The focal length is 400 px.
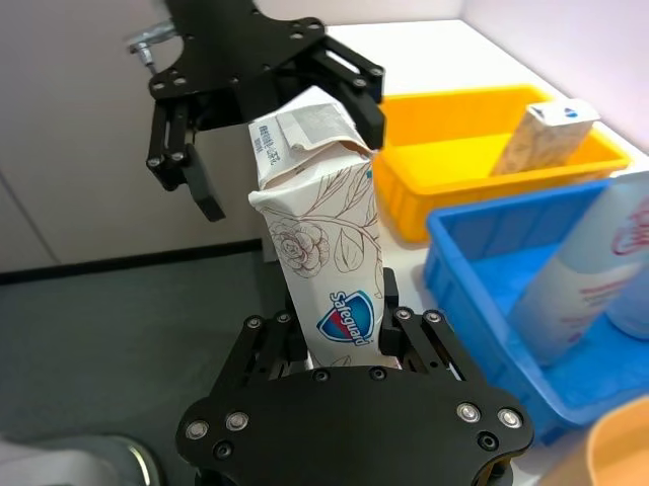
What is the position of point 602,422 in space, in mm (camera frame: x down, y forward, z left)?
(78, 168, -118)

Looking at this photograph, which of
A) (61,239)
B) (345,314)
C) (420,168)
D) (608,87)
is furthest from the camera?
(61,239)

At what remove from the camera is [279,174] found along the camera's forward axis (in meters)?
0.114

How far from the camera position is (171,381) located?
3.297 feet

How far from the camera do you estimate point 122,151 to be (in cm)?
96.6

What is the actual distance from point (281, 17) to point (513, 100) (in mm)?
502

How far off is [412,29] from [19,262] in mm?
1237

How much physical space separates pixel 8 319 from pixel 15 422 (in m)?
0.339

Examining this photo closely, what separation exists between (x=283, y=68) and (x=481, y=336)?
232 mm

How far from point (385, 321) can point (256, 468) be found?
0.234 feet

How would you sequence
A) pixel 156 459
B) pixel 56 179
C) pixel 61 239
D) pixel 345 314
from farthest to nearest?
pixel 61 239, pixel 56 179, pixel 156 459, pixel 345 314

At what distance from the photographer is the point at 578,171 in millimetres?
371

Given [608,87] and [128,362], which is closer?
[608,87]

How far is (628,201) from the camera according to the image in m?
0.194

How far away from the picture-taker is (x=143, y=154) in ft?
3.230

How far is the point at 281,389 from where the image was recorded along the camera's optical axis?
11.8cm

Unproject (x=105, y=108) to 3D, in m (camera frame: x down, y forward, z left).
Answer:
(-0.295, 0.882, 0.493)

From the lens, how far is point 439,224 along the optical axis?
325 mm

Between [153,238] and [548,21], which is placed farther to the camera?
[153,238]

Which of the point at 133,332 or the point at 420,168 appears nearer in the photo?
the point at 420,168

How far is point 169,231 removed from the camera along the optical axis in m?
1.186

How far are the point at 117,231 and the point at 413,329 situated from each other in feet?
3.881

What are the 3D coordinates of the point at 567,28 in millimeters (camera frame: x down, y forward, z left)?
(-318, 590, -360)
